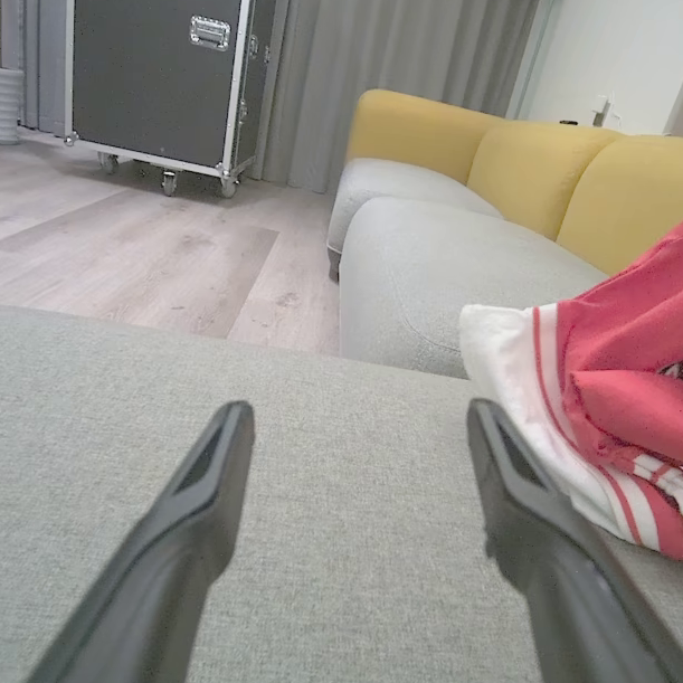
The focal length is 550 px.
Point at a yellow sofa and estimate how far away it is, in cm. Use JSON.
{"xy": [536, 161], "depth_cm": 186.5}
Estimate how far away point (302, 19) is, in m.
3.089
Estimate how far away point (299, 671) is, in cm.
19.1
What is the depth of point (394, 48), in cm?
317.2
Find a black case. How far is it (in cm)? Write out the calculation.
Location: (157, 49)
Edge pixels: (71, 67), (246, 72)
Size in pixels = √((246 - 71)² + (72 - 67)²) = 175 px
Physical size ≈ 71.7 cm
Depth = focal length · physical size / size in pixels = 550 · 71.7 / 175 = 225.3 cm
